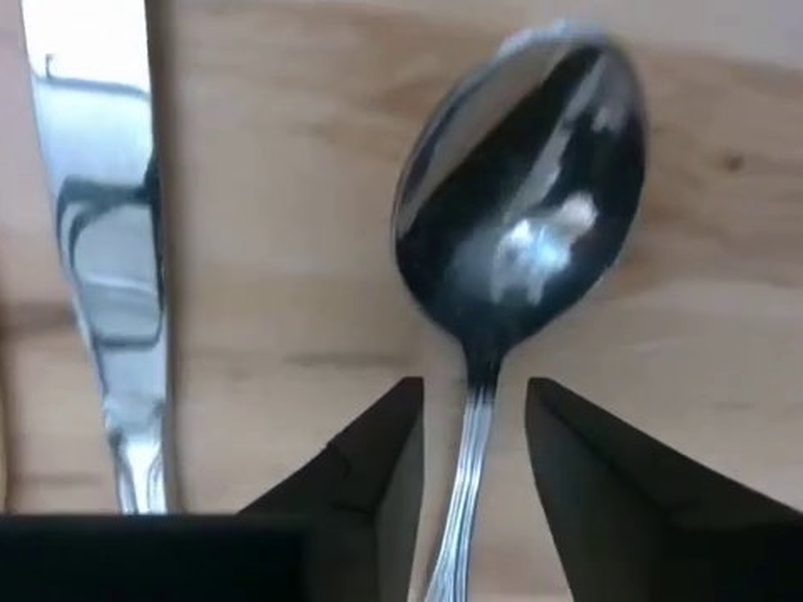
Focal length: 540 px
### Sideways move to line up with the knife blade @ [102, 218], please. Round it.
Best guess: 0.07 m to the left.

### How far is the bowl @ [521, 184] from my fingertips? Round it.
Something like 0.04 m.

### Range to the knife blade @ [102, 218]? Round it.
Roughly 0.10 m.

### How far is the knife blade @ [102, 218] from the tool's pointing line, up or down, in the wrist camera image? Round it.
0.04 m up in the tool frame.

